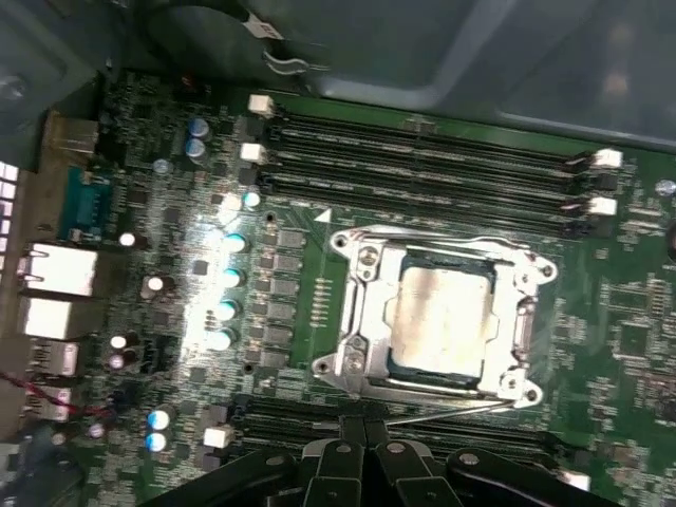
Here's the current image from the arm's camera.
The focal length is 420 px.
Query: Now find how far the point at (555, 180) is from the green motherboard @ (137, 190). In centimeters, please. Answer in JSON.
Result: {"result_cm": 18.7}
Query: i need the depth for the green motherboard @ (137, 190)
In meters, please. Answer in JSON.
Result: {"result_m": 0.185}
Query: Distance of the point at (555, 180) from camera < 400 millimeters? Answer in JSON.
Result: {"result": true}
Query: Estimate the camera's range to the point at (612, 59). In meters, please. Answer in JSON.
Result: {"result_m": 0.134}
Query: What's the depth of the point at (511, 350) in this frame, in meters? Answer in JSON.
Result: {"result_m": 0.183}
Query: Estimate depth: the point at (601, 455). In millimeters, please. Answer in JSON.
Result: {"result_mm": 189}
